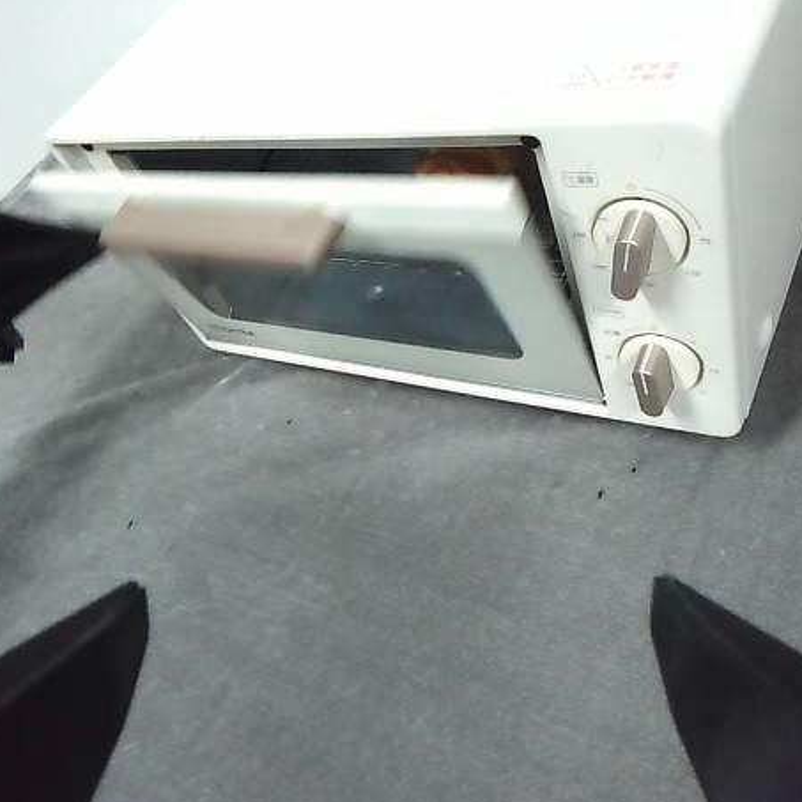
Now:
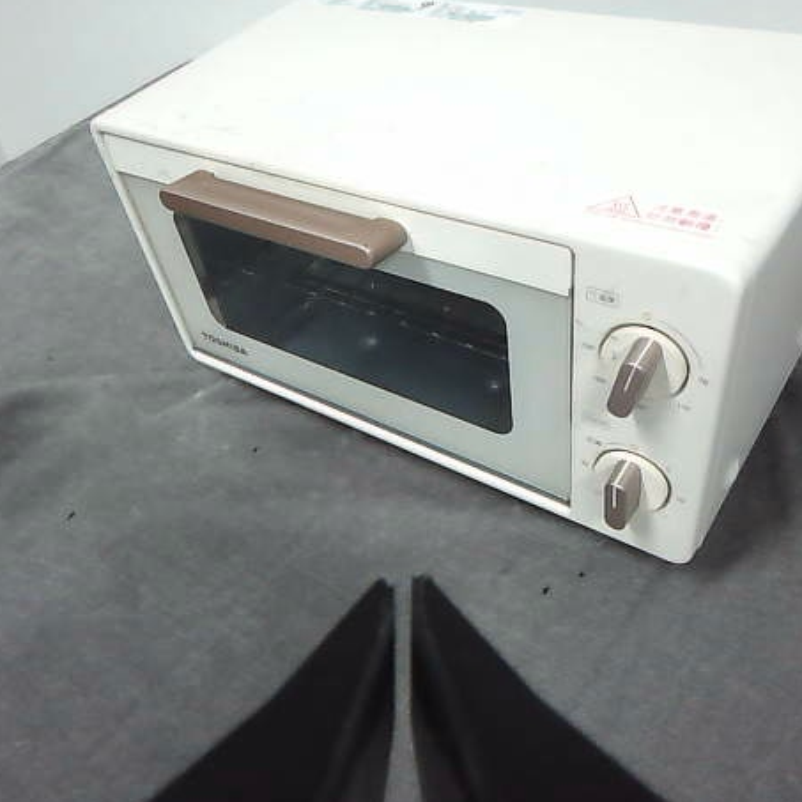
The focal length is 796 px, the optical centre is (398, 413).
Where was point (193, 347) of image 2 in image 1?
[207, 338]
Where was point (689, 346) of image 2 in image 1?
[682, 207]
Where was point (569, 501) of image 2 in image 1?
[603, 400]
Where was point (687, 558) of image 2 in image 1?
[737, 429]
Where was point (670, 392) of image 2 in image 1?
[674, 261]
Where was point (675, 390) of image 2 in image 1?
[679, 258]
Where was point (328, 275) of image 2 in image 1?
hidden
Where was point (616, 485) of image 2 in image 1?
[644, 372]
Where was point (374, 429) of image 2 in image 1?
[397, 375]
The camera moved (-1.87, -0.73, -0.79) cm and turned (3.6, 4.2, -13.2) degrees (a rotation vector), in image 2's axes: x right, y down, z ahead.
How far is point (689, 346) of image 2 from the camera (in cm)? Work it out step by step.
Same point in image 1: (682, 207)
Lens distortion: small
Corrected for the turn = (682, 207) rotated by (-3.6, -4.2, 13.2) degrees = (648, 324)
Parallax in x = 648 - 689 = -41 px
Pixels from centre = 648 - 398 = 250 px
Depth = (focal length · move right - pixels from centre · move ahead) / parallax = (796 · (-1.87) - 250 · (-0.79)) / (-41) = (-1488.52 - (-197.5)) / (-41) = -1291.02 / (-41) = 31.5 cm
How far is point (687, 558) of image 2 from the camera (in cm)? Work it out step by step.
Same point in image 1: (737, 429)
Lens distortion: small
Corrected for the turn = (737, 429) rotated by (-3.6, -4.2, 13.2) degrees = (654, 547)
Parallax in x = 654 - 687 = -33 px
Pixels from centre = 654 - 398 = 256 px
Depth = (focal length · move right - pixels from centre · move ahead) / parallax = (796 · (-1.87) - 256 · (-0.79)) / (-33) = (-1488.52 - (-202.24)) / (-33) = -1286.28 / (-33) = 39.0 cm
